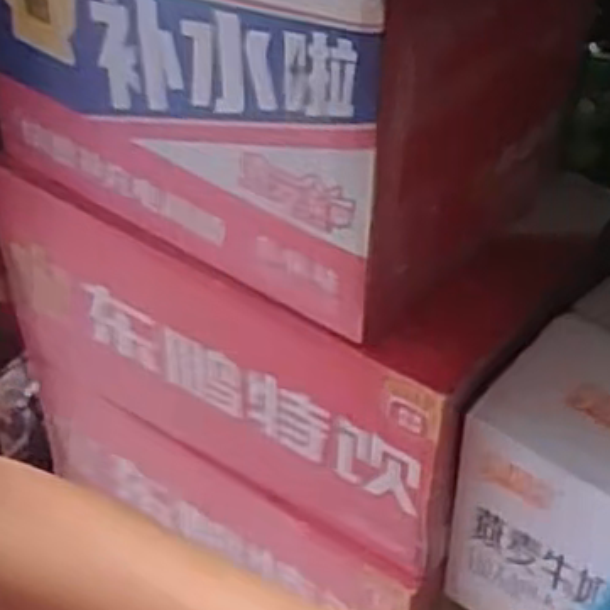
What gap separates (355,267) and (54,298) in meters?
0.344

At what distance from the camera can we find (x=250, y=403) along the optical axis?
0.816 m

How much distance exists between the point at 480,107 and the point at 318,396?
22.2 cm

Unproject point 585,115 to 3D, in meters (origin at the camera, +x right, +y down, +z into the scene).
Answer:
(0.219, -0.147, 0.854)

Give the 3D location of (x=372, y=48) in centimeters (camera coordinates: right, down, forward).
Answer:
(3.7, -13.5, 59.1)

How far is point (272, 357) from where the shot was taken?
771mm

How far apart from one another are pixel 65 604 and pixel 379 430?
0.363 metres

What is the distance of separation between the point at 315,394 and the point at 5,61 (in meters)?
0.337

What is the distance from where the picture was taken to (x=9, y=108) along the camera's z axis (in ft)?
2.837

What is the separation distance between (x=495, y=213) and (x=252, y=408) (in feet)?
0.749

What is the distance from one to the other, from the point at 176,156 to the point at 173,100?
0.038 meters

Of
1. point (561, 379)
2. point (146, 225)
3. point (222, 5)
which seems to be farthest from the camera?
point (146, 225)

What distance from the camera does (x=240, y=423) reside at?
83.8cm

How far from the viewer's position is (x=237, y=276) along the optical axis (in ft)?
2.489

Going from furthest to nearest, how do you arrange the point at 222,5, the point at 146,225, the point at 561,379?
1. the point at 146,225
2. the point at 561,379
3. the point at 222,5

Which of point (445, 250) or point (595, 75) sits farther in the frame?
point (595, 75)

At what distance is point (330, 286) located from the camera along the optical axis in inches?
27.58

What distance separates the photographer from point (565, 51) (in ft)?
2.497

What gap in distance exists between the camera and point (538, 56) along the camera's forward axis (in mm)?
714

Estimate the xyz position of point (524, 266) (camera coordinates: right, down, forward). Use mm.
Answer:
(156, -27, 776)

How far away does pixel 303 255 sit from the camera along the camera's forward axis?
0.704 metres

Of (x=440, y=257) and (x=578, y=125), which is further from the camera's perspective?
(x=578, y=125)

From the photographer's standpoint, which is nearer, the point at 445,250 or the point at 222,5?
the point at 222,5
